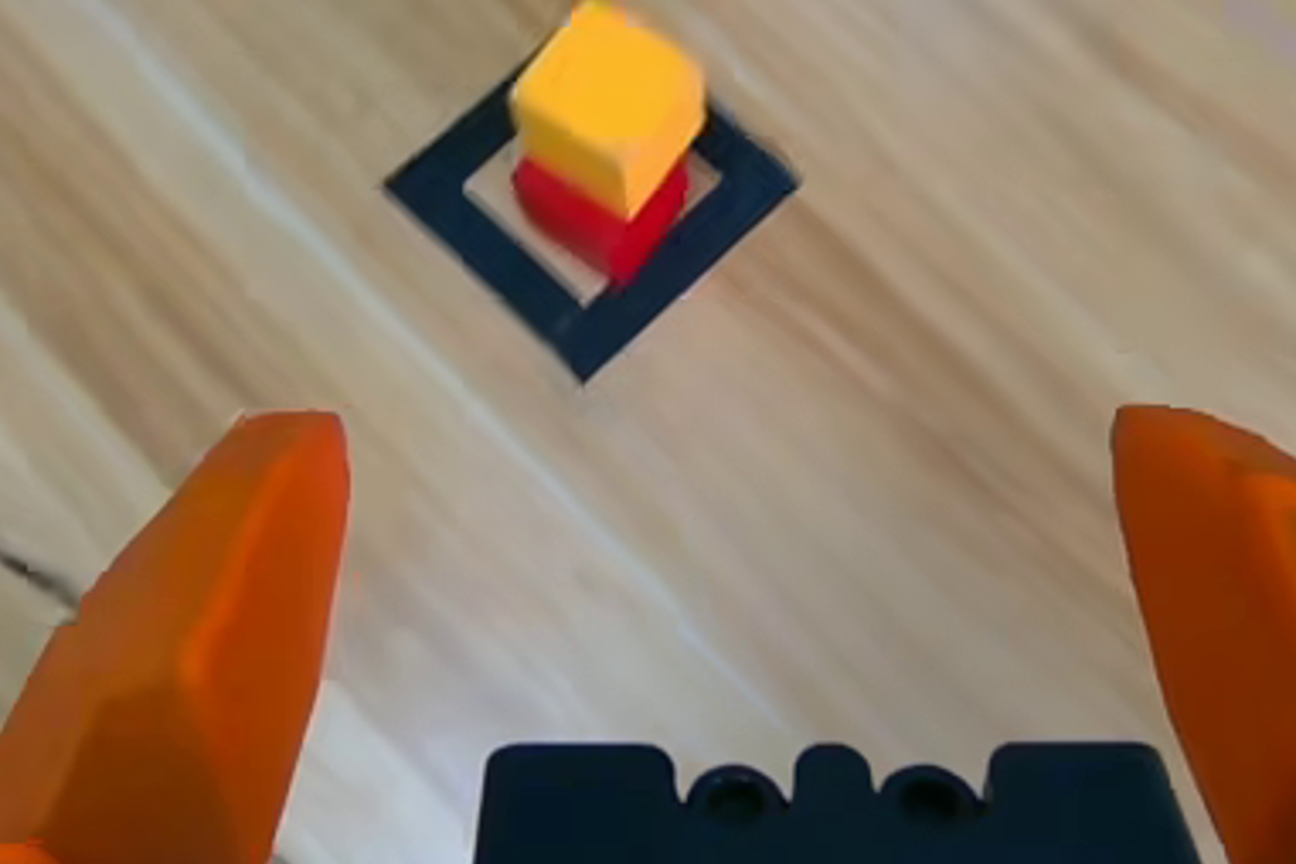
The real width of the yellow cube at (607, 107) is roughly 5.1 centimeters.
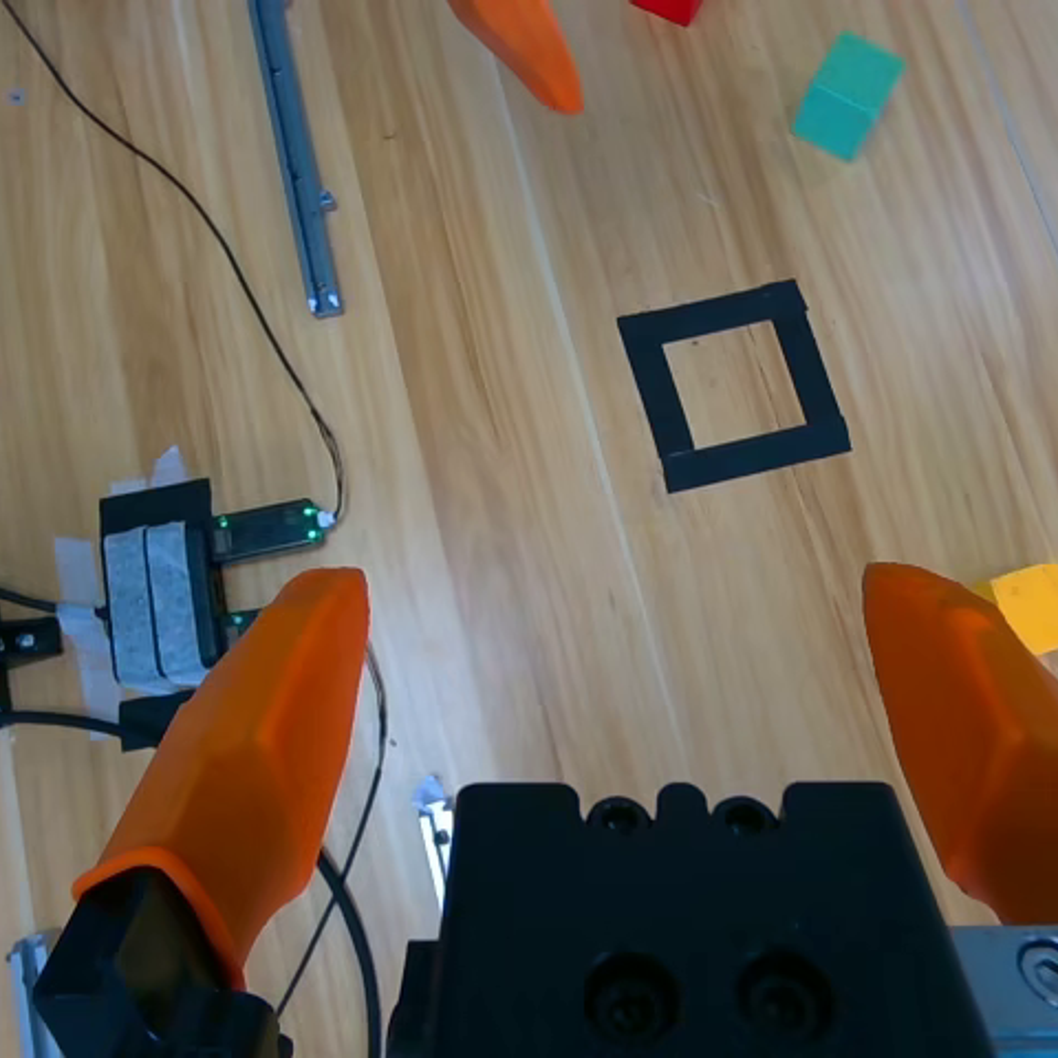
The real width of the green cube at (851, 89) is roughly 3.9 centimeters.
